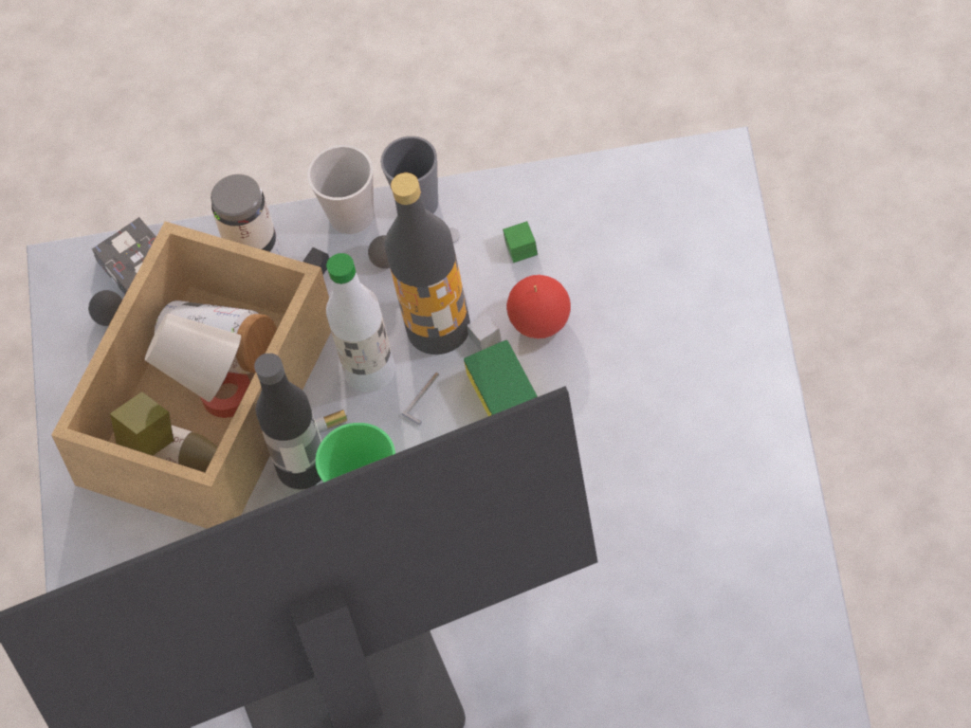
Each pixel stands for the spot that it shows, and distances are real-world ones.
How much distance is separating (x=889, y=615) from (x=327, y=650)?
1411 millimetres

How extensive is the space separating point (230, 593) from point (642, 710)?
520 mm

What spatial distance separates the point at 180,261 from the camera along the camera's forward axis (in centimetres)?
366.3

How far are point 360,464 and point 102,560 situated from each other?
0.313m

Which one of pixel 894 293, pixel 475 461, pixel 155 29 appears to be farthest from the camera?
pixel 155 29

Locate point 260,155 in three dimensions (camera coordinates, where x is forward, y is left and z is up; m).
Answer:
(4.949, 0.357, 0.330)

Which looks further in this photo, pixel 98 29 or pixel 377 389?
pixel 98 29

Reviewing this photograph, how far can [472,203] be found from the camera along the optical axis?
3731 millimetres

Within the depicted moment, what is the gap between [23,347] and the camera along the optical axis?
4.815 meters

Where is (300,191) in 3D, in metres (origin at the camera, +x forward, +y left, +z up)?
(4.907, 0.291, 0.272)

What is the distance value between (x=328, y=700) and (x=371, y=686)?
4.8 centimetres

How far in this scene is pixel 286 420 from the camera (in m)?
3.432

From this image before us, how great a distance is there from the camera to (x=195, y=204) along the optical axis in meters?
4.916

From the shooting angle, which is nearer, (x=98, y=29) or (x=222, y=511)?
(x=222, y=511)

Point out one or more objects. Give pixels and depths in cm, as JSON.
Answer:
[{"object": "bottle", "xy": [286, 425], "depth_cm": 343.6}, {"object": "hex key", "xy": [417, 399], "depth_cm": 359.7}]

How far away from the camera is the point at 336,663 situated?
3256mm

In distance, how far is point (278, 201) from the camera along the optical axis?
490.1 centimetres

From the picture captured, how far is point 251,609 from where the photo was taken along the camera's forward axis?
315.0cm
